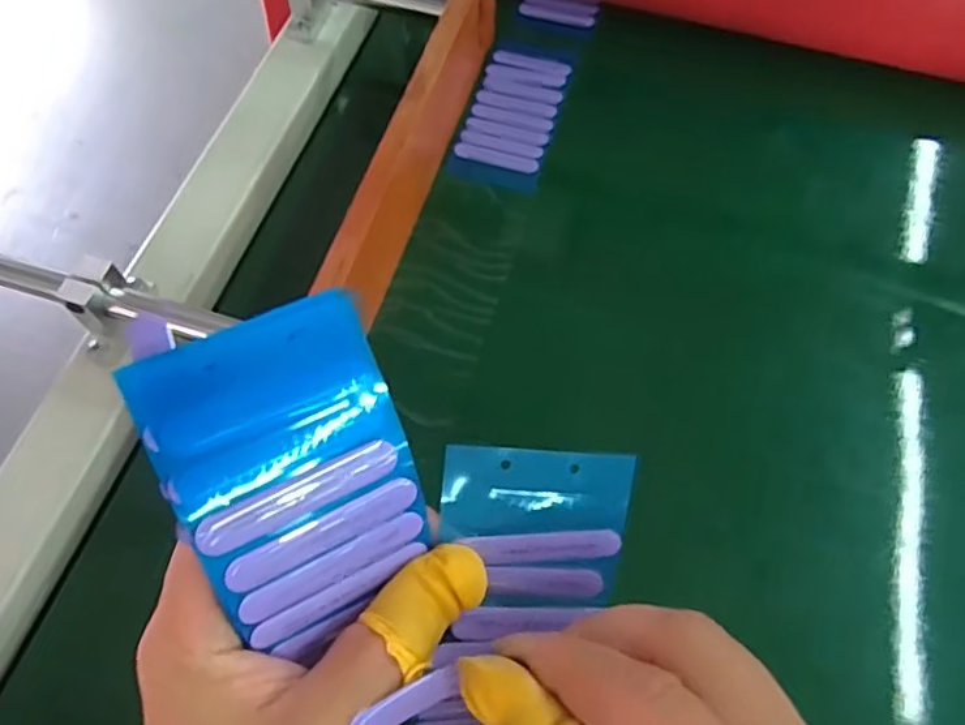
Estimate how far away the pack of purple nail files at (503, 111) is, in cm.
45.8
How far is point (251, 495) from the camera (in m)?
0.18
